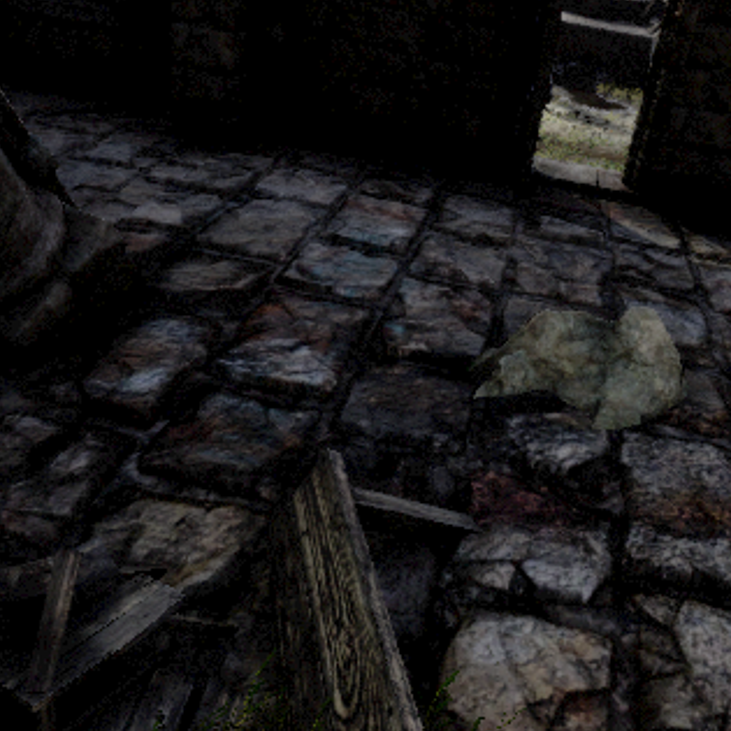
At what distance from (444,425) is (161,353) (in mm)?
2018

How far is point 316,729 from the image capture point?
316 cm

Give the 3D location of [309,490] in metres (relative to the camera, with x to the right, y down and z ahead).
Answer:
(-0.26, 0.63, 4.02)

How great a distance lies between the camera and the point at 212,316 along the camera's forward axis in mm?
5833

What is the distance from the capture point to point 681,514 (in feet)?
14.5

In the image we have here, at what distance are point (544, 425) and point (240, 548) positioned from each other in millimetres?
2115

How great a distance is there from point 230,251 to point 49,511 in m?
3.00

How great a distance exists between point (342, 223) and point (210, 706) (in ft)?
16.0

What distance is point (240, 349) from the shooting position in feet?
18.1

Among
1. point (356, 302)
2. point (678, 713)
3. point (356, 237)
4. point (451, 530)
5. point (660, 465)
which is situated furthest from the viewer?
point (356, 237)

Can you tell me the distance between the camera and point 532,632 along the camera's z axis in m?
3.77

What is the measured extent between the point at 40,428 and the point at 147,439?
607mm

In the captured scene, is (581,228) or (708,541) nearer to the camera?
(708,541)

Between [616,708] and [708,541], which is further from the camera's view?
[708,541]

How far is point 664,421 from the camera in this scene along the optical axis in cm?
513

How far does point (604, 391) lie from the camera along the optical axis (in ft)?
17.1

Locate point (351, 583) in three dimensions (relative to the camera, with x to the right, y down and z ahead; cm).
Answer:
(-3, 91, 335)

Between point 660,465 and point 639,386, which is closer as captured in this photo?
point 660,465

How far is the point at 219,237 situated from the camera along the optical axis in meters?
6.89

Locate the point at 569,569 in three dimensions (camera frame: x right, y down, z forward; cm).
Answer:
(113, 110, 407)

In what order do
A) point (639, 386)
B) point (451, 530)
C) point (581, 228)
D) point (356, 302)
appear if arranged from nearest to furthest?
point (451, 530), point (639, 386), point (356, 302), point (581, 228)

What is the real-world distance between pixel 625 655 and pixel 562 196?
6210 mm

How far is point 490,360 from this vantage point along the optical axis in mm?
5497
